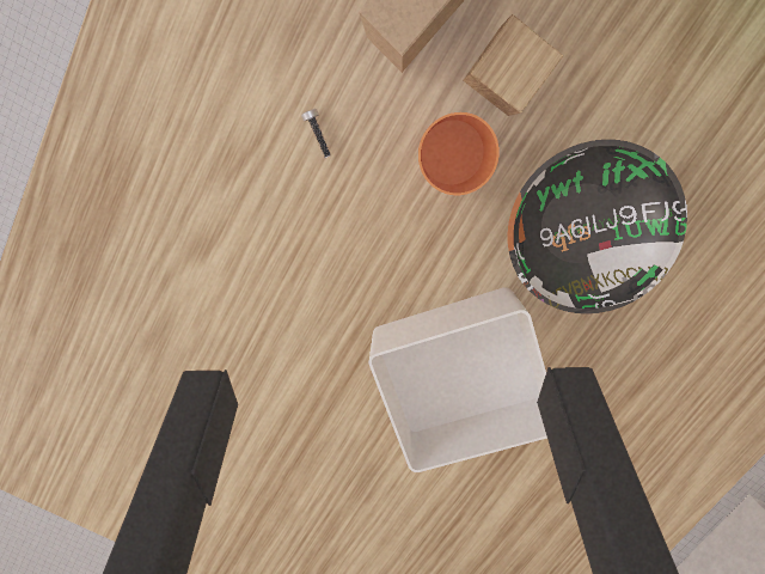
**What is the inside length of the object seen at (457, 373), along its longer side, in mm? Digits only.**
89

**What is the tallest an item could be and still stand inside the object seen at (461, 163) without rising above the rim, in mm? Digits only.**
31

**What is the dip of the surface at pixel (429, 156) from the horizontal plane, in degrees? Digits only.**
0

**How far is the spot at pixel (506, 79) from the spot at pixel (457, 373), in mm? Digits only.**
178

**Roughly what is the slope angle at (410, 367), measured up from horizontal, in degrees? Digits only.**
0

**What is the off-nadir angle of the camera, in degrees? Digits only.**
17

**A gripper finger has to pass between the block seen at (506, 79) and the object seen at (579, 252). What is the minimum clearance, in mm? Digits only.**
28

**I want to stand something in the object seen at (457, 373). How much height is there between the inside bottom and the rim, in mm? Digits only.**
40

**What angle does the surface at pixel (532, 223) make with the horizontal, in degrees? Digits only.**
37

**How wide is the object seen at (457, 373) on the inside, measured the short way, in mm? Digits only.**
79

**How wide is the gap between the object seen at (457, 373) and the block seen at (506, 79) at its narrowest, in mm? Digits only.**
100

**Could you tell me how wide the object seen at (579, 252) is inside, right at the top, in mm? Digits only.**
89

